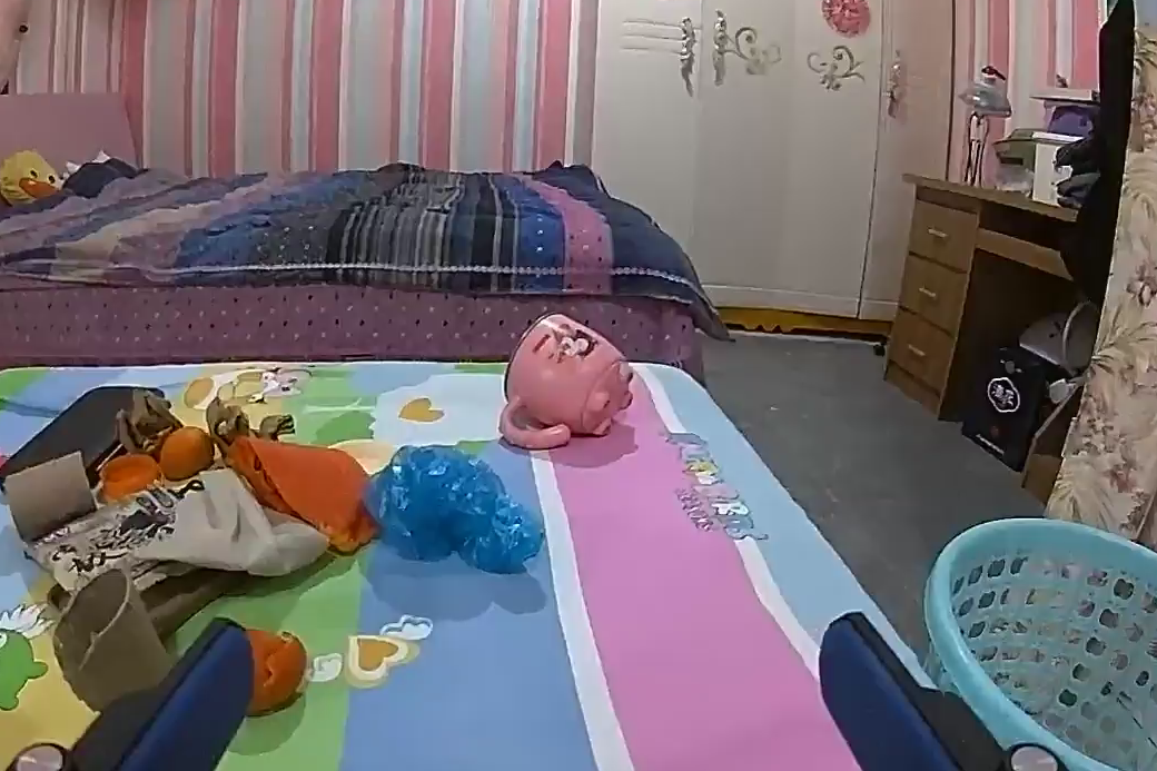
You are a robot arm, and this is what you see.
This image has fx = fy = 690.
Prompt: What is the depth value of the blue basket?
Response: 35.2 cm

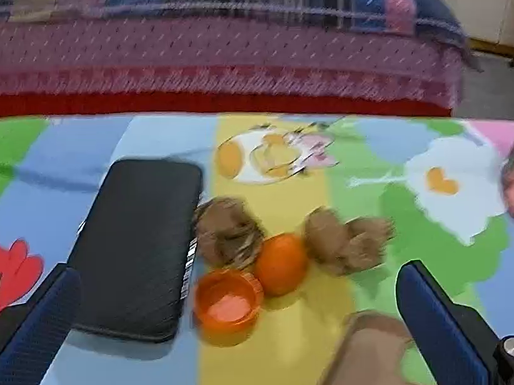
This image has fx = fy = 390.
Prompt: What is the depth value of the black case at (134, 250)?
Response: 24.0 cm

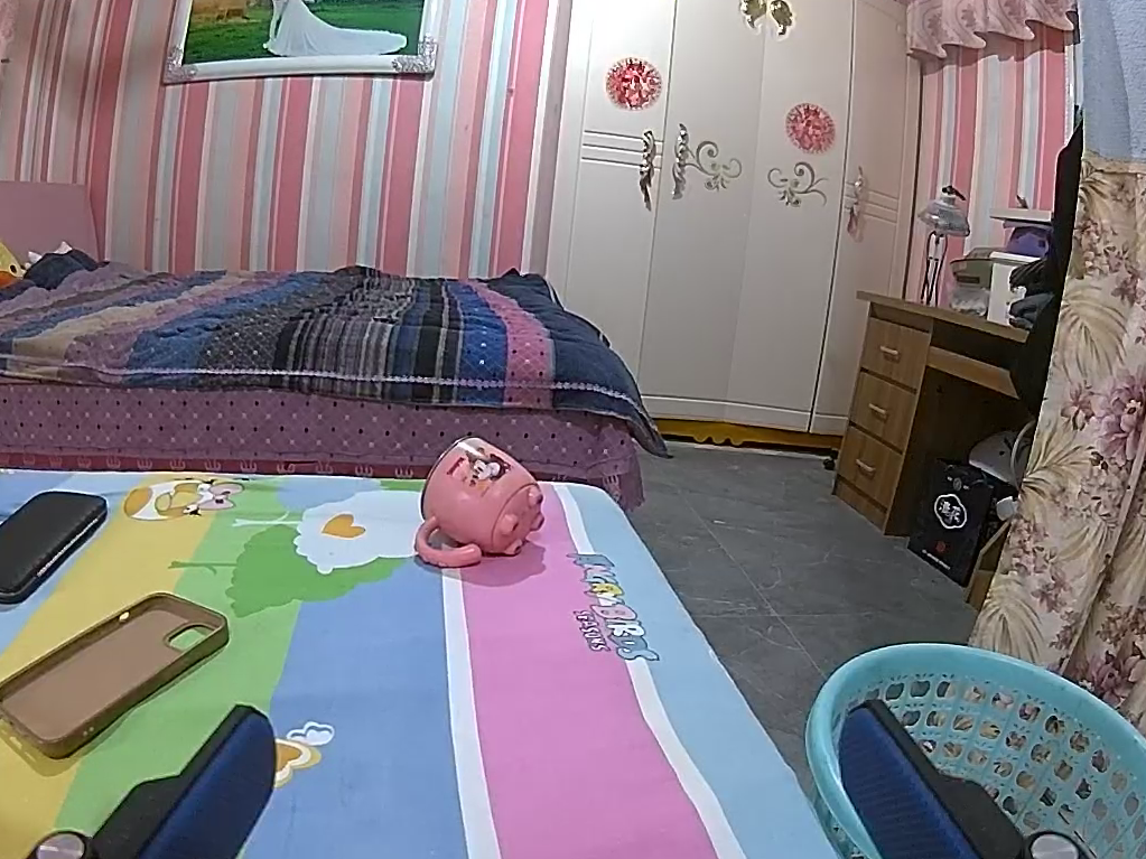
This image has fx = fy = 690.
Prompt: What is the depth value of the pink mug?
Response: 49.5 cm

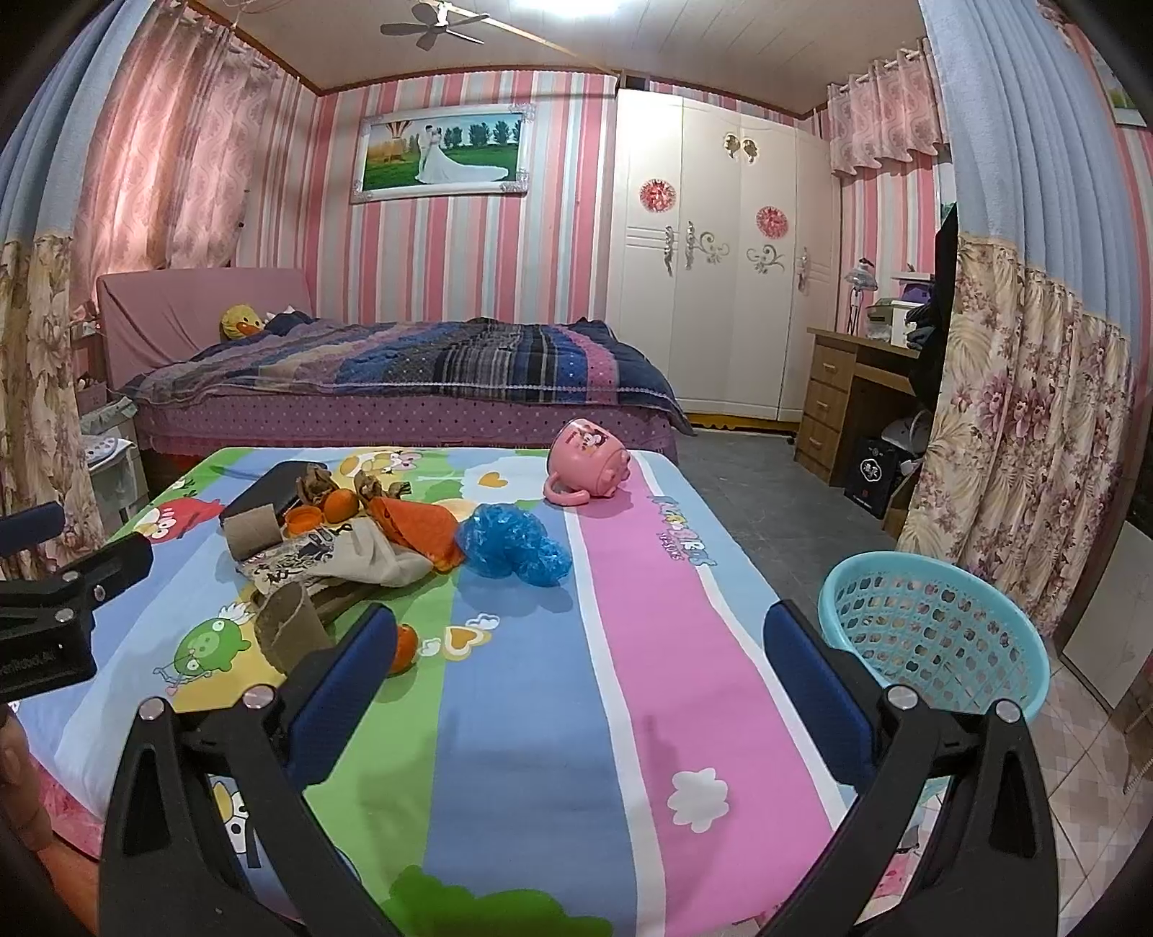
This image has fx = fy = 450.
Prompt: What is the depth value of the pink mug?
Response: 47.1 cm

